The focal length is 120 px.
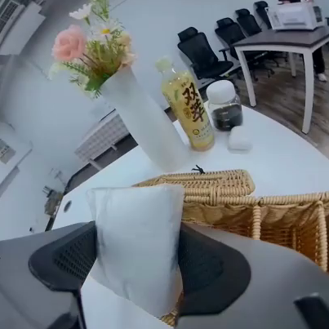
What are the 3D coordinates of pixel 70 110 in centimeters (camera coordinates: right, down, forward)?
(-174.2, -105.5, 179.4)

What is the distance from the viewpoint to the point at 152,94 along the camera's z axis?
2.068 meters

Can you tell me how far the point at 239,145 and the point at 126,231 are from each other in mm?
246

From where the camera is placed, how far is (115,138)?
1.404m

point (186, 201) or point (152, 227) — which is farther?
point (186, 201)

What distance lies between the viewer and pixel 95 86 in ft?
0.486

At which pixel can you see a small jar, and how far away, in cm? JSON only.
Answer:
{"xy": [226, 114], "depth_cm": 24.7}

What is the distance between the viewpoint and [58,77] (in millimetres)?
1373

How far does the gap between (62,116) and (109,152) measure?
1.275m

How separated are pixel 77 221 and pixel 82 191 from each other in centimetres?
15.7

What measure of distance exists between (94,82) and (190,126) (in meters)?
0.185

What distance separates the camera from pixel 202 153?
0.278 m

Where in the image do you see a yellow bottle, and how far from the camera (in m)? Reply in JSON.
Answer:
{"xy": [187, 112], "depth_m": 0.212}

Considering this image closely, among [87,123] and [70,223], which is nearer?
[70,223]

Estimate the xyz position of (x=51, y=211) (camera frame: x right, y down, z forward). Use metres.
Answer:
(-2.258, 1.002, 1.784)

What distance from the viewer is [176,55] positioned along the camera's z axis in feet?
5.642

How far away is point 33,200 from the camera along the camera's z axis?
157.3 centimetres

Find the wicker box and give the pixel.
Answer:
(299,223)

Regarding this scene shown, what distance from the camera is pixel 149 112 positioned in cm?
20.0

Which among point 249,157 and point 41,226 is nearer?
point 249,157
